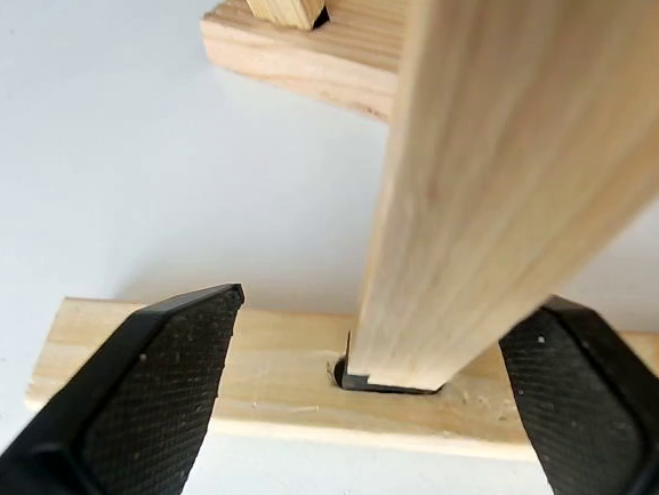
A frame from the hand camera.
Question: Point x=544, y=464 is how far from the camera (inches)? Answer in a sentence.
Answer: In this image, the depth of point x=544, y=464 is roughly 2.6 in.

Question: In this image, which is closer: point x=342, y=391 or point x=538, y=431? Answer in a sentence.
Answer: When point x=342, y=391 and point x=538, y=431 are compared by distance to the camera, the closer is point x=538, y=431.

Question: Check whether the distance from the camera to point x=320, y=13 is below 5 in. Yes or no?
Answer: no

Question: Point x=168, y=457 and point x=314, y=96: how much farther off is the second one (inches)? Answer in a sentence.
Answer: The depth of point x=314, y=96 exceeds that of point x=168, y=457 by 5.9 in.

